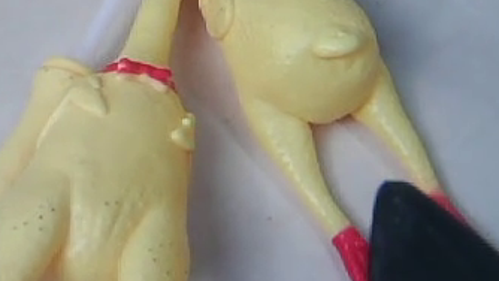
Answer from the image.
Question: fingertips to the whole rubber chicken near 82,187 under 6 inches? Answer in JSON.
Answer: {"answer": false}

